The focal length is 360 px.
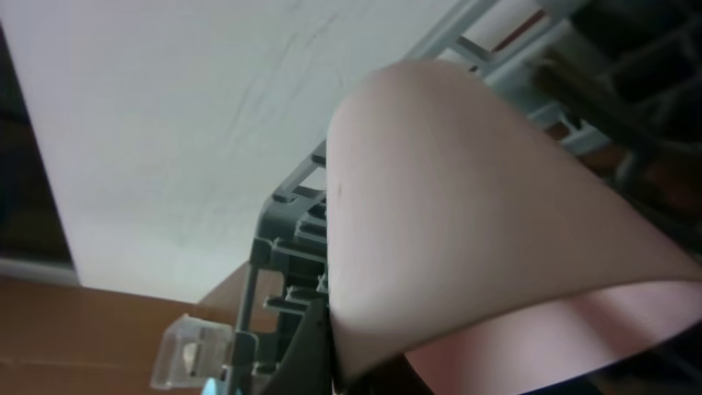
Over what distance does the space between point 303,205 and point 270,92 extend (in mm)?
119

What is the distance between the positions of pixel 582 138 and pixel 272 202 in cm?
28.0

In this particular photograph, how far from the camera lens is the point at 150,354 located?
1.144m

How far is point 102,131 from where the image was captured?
41.7cm

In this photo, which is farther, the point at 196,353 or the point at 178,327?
the point at 178,327

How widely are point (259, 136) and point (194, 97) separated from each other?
0.079 metres

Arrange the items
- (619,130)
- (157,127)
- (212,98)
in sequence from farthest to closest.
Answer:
(157,127), (212,98), (619,130)

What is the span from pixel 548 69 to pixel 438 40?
0.231ft

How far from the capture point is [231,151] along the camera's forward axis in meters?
0.436

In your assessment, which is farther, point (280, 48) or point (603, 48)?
point (280, 48)

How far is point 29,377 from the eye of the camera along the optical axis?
0.988 metres

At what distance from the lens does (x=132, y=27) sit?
0.295 metres

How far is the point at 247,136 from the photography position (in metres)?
0.409

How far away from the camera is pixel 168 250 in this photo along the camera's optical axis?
30.51 inches

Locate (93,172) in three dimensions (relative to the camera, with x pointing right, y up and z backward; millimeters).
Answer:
(-360, 33, -500)

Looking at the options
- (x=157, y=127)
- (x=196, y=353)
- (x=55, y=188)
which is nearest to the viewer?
(x=157, y=127)

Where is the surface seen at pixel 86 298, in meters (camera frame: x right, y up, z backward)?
(-0.831, -0.328, -1.120)

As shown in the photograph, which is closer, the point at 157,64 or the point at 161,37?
the point at 161,37

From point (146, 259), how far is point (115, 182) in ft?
1.267

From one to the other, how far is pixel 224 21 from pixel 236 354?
0.293 meters

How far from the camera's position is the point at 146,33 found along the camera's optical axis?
299 mm

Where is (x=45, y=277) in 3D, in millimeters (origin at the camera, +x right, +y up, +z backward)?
(-933, -251, -1088)

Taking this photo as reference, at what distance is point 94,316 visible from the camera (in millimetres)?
1113
